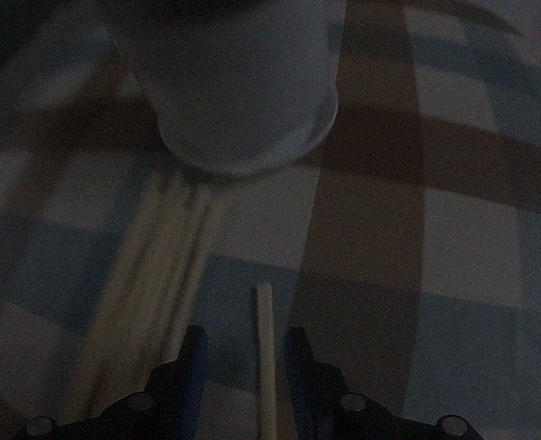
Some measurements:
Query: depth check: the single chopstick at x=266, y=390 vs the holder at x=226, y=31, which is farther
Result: the single chopstick
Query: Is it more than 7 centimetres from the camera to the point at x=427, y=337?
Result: yes
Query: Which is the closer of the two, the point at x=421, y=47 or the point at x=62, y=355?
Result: the point at x=62, y=355
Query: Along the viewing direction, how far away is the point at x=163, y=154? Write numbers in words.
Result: twenty-one centimetres
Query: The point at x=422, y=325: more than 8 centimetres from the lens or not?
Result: yes
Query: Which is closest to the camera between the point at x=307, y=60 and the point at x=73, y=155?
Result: the point at x=307, y=60
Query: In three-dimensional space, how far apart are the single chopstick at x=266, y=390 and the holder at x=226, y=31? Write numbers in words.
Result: fourteen centimetres
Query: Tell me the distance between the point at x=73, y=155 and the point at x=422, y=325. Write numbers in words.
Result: twenty-six centimetres
